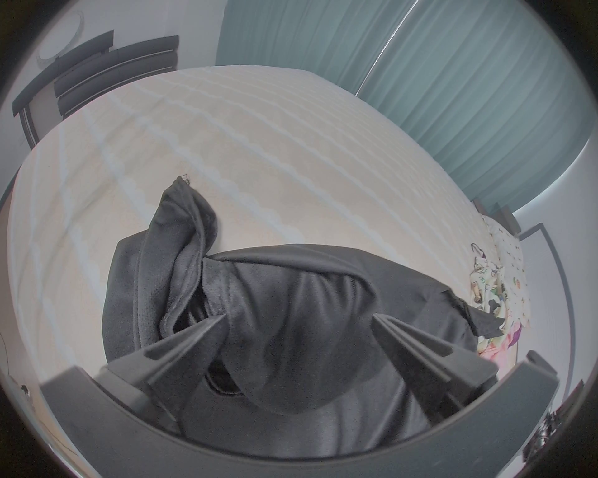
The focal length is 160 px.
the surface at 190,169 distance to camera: 15.0 cm
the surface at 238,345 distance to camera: 9.7 cm
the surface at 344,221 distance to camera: 19.1 cm
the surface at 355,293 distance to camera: 14.0 cm
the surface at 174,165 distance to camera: 14.5 cm
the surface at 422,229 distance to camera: 26.0 cm
